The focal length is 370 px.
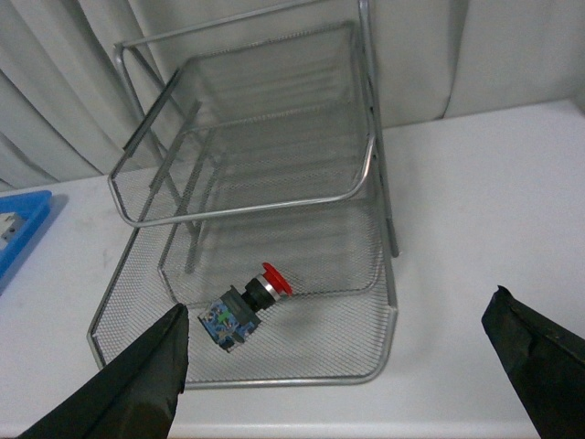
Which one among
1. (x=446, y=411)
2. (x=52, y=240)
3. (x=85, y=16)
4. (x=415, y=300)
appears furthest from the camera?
(x=52, y=240)

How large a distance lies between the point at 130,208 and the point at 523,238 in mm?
425

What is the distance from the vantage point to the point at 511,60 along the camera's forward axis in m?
0.50

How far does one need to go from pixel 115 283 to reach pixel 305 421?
22.0cm

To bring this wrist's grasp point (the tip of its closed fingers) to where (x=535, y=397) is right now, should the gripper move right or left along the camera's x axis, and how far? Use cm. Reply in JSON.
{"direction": "right", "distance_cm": 4.7}

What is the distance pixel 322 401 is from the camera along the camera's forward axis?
346 mm

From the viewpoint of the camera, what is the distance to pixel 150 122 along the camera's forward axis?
41.7 centimetres

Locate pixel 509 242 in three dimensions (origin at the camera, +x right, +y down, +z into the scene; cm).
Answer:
(24.5, 2.1, 40.8)

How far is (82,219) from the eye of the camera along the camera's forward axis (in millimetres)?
639

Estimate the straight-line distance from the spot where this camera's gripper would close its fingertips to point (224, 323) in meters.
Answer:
0.22

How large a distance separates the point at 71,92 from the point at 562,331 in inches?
27.06

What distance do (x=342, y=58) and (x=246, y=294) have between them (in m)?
0.36

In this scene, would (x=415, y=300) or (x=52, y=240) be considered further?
(x=52, y=240)

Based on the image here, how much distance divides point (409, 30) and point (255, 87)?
222 mm

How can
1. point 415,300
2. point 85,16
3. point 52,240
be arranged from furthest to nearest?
point 52,240
point 85,16
point 415,300

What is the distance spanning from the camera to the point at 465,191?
473mm

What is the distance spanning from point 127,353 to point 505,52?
58.4 centimetres

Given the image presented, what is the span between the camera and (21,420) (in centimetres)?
40.9

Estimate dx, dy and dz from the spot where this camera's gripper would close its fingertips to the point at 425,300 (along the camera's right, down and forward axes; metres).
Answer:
(0.133, 0.059, 0.286)

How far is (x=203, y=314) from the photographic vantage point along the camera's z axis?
0.31 m

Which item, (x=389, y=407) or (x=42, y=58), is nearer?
(x=389, y=407)

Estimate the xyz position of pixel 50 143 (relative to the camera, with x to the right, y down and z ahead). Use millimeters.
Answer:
(-444, -148, 661)

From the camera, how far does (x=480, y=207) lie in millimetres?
451

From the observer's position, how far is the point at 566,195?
432 millimetres

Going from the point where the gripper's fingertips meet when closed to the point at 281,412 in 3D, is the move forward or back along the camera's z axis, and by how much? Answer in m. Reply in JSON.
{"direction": "forward", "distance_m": 0.247}

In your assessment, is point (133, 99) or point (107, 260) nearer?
point (133, 99)

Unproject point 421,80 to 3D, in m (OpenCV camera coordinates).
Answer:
(0.189, -0.210, 0.531)
